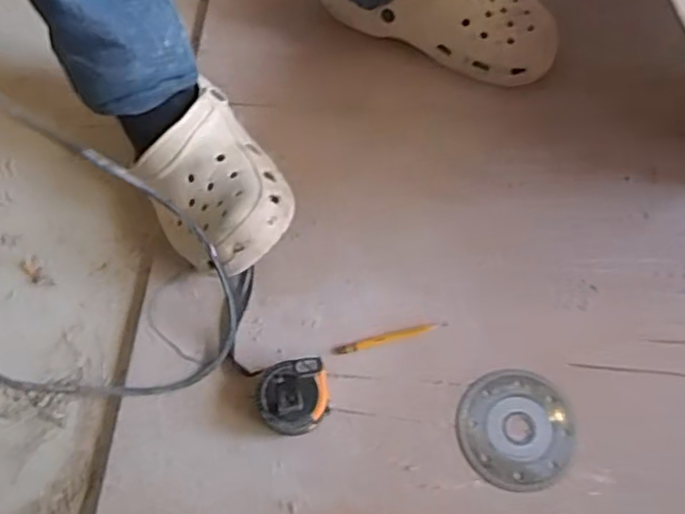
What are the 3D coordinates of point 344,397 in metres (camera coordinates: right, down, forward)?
(0.002, 0.122, 0.566)

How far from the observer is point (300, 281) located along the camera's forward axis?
60.8cm

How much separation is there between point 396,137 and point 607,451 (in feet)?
1.235

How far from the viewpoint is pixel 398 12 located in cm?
67.9

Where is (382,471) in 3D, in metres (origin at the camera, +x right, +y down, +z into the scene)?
(0.033, 0.178, 0.540)

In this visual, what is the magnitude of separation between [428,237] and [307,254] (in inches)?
4.72

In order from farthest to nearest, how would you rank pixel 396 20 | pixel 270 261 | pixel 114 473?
pixel 396 20 → pixel 270 261 → pixel 114 473

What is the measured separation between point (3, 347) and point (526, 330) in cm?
48.3

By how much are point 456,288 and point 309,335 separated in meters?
0.143

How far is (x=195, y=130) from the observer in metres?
0.591

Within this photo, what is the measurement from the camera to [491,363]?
0.568 m

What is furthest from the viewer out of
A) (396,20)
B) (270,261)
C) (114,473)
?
(396,20)

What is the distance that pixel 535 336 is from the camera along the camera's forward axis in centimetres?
57.7

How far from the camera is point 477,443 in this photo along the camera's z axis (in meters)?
0.540

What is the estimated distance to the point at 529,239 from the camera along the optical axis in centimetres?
63.5

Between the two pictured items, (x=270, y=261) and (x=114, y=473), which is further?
(x=270, y=261)

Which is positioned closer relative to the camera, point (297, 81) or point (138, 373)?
point (138, 373)

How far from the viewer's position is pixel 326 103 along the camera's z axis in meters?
0.726

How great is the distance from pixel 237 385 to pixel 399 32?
401 mm

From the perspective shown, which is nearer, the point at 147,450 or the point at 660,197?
the point at 147,450

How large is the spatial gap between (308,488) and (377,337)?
0.139 m

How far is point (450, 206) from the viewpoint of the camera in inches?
25.88

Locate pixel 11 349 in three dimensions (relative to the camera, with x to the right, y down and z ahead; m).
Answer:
(-0.309, 0.086, 0.608)
